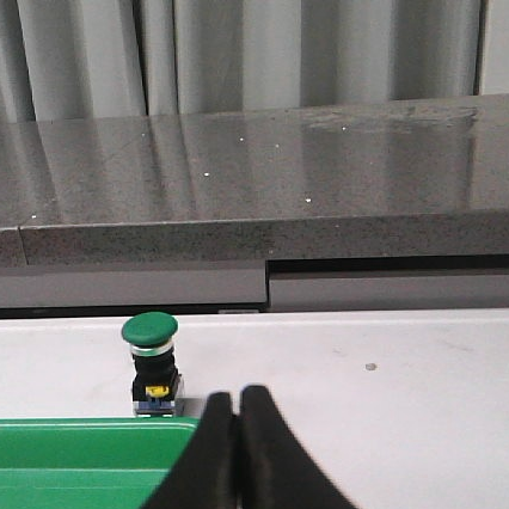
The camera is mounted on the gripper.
the green button lateral position vs fingertips - left 6.1 centimeters
the green button approach-axis distance ahead of gripper - 26.0 centimeters
